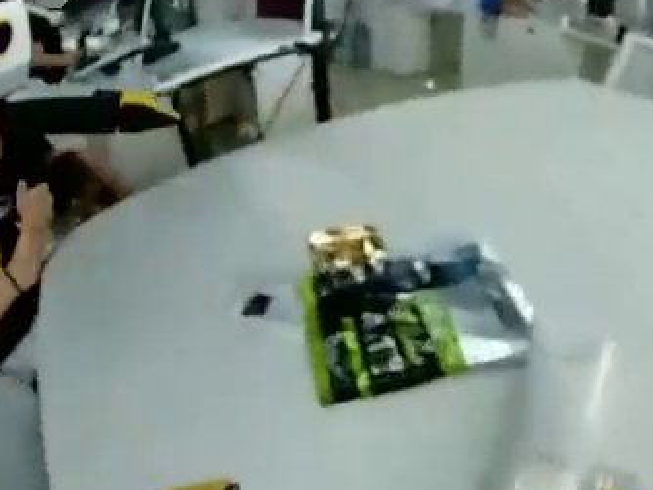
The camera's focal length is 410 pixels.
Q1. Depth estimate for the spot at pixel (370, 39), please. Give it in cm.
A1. about 339.7 cm

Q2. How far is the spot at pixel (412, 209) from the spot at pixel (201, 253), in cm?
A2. about 20.6 cm

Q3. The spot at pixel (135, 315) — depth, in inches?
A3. about 12.6 in

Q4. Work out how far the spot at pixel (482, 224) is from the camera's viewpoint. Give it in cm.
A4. about 35.9 cm

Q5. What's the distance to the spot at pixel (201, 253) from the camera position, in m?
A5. about 0.377 m

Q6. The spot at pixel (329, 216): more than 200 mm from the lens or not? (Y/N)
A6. Y

